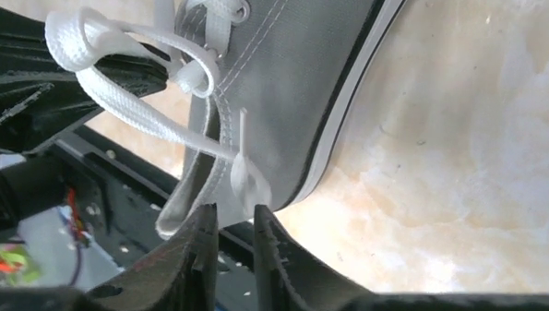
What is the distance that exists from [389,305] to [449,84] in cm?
14.4

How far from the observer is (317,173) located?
197 mm

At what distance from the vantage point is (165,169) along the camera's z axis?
1.035ft

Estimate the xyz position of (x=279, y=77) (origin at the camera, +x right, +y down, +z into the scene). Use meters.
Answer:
(0.001, -0.030, 0.156)

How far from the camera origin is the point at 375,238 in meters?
0.209

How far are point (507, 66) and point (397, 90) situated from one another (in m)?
0.041

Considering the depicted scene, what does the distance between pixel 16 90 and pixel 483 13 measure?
16.7 cm

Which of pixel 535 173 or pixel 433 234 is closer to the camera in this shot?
pixel 535 173

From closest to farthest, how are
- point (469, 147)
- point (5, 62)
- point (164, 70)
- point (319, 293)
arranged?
point (319, 293), point (5, 62), point (164, 70), point (469, 147)

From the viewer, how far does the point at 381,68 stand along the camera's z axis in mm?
175

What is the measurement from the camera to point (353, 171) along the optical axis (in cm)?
20.3

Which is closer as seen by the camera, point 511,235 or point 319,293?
point 319,293

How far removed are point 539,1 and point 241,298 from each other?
0.841 feet

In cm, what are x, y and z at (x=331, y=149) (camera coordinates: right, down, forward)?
(2.7, -0.3, 19.5)

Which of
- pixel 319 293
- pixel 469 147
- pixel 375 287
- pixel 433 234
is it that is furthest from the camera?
pixel 375 287

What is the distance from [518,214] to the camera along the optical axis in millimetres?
161

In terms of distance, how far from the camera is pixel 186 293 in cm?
9.1

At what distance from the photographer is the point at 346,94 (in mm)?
171

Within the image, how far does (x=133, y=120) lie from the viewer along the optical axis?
0.132 meters

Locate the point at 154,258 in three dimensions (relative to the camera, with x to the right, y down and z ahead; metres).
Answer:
(-0.028, 0.024, 0.090)

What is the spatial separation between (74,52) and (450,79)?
135 millimetres

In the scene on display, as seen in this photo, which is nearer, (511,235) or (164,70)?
(164,70)

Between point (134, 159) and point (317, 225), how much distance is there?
20.0cm
